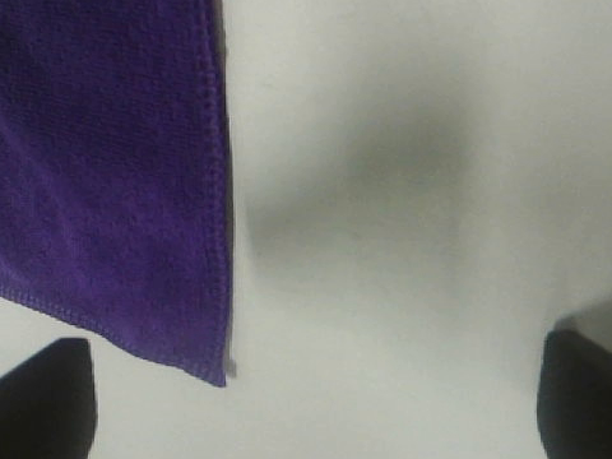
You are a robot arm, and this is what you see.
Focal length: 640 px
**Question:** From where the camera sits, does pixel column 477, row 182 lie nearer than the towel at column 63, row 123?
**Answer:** Yes.

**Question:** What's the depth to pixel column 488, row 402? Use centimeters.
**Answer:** 13.7cm.

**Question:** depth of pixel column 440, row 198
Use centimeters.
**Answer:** 11.9cm.

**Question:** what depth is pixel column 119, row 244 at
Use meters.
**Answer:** 0.165m.

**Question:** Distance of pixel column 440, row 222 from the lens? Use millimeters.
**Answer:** 122mm.

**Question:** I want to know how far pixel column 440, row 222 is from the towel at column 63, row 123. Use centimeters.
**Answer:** 9.2cm.

